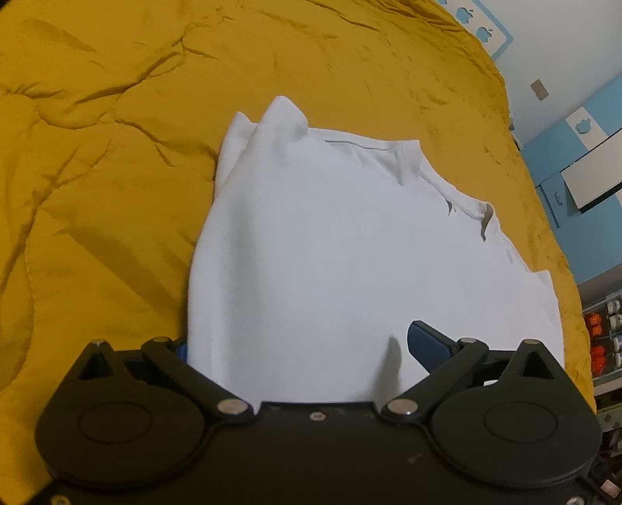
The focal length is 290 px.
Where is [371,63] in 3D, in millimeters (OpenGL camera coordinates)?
(83, 303, -386)

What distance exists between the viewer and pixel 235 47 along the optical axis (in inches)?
8.61

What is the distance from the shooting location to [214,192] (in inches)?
5.83

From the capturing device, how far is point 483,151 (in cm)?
49.6

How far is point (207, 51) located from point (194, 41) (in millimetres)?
20

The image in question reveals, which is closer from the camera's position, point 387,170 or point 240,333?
point 240,333

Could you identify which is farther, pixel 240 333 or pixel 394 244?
pixel 394 244

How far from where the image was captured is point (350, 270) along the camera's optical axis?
157 millimetres

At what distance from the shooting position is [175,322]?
111 millimetres

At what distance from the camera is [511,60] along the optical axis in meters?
1.194

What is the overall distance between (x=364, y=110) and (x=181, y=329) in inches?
10.84

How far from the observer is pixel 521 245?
383 millimetres

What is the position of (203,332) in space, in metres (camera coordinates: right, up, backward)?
(-0.046, -0.031, -0.107)

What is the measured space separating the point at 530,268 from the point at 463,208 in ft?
0.646

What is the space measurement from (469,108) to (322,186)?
0.734 meters

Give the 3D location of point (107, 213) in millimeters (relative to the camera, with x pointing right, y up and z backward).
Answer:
(-99, 19, -108)

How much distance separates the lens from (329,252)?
15.3 cm

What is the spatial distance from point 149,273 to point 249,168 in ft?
0.230

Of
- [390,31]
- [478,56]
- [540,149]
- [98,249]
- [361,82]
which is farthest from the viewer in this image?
[540,149]

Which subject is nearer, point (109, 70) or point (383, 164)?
point (109, 70)

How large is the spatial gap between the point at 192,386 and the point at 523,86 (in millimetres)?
2188

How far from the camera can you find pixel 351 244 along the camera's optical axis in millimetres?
168

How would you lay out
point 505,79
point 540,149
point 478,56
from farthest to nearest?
point 540,149 → point 505,79 → point 478,56
